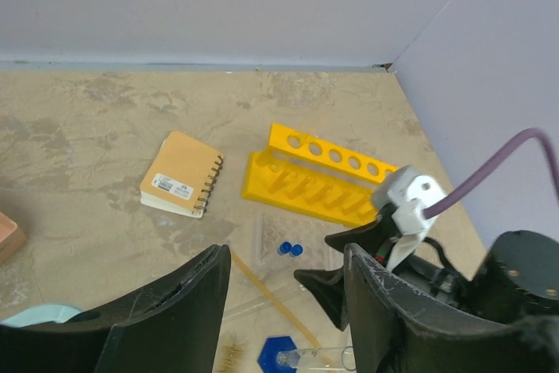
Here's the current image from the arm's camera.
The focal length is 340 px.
true width of the notebook (metres): 0.08
viewer distance to the notebook (metres): 0.45
